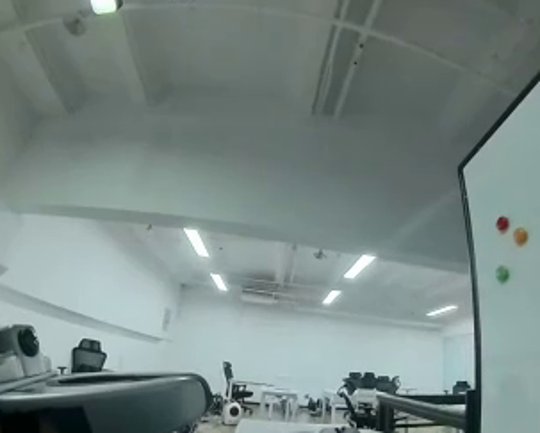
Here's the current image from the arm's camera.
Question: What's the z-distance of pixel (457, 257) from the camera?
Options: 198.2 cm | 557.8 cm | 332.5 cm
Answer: 198.2 cm

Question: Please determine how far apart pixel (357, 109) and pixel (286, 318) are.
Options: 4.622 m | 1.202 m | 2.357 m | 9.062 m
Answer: 4.622 m

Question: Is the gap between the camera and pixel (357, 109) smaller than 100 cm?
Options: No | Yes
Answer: No

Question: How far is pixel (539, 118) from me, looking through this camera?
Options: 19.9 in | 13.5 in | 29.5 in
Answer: 13.5 in

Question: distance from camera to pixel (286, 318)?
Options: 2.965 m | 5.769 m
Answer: 5.769 m

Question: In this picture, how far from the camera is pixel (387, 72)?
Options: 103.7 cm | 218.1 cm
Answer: 218.1 cm

